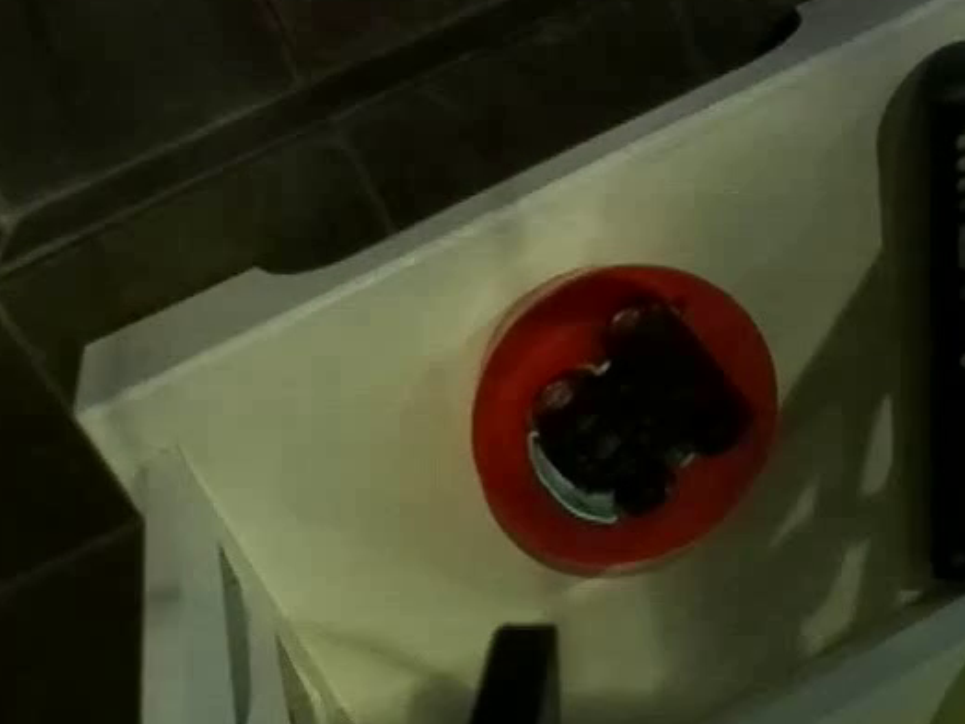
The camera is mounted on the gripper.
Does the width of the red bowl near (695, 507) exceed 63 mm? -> yes
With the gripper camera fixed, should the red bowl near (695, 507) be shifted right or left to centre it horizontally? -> left
